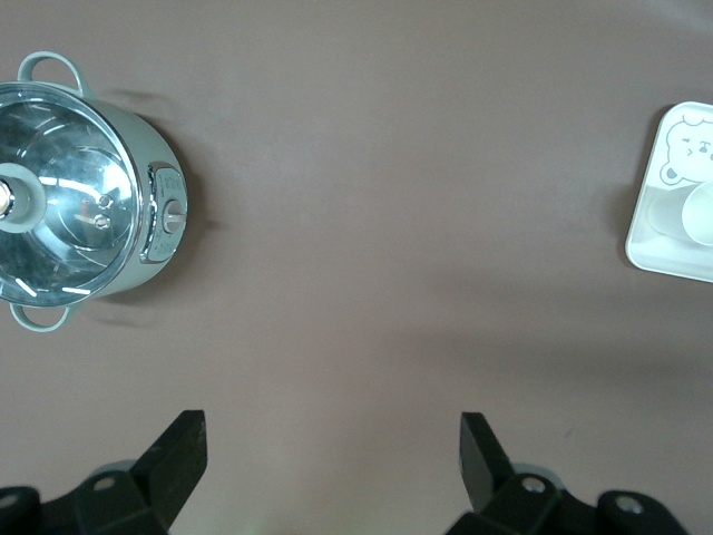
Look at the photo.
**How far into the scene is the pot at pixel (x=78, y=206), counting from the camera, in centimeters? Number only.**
54.4

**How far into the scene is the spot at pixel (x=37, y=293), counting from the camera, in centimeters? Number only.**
50.0

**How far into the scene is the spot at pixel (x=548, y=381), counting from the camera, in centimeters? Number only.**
61.7

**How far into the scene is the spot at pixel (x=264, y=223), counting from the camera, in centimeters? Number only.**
59.6

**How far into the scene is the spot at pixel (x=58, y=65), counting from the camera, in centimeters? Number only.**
57.1

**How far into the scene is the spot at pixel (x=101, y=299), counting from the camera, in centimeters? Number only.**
61.8

